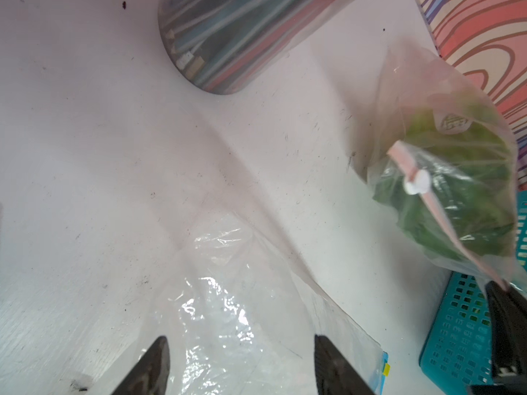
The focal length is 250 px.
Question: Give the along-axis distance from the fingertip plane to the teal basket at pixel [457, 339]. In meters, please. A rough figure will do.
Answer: 0.16 m

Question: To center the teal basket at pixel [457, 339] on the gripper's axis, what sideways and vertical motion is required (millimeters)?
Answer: Right 296 mm and down 207 mm

